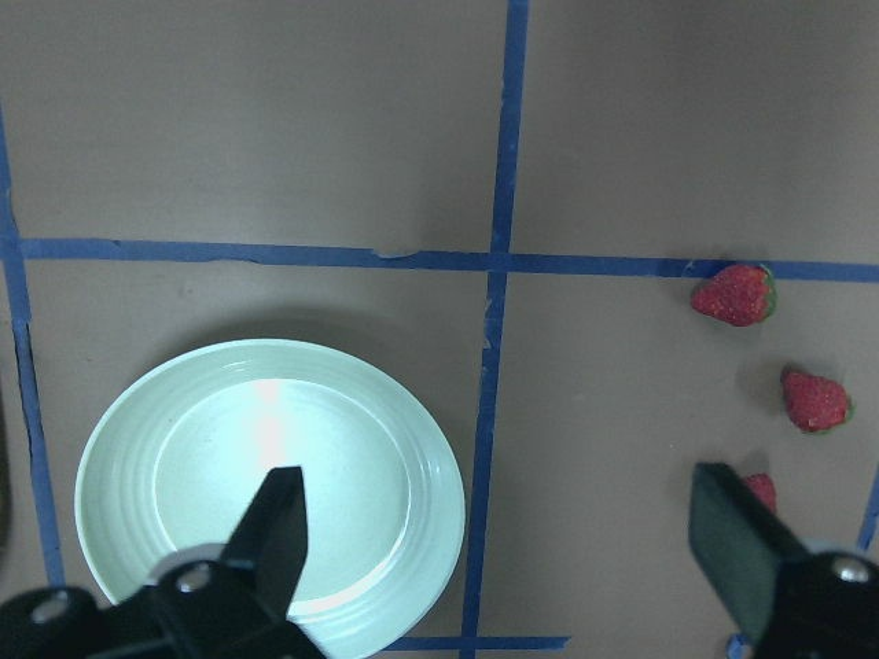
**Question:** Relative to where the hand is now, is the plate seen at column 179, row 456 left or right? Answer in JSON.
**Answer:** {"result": "left"}

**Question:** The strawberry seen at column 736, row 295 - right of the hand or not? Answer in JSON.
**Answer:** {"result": true}

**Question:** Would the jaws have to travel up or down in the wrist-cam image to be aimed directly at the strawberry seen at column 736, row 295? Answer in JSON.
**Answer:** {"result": "up"}

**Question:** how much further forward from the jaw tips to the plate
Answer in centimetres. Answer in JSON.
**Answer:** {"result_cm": 16.5}

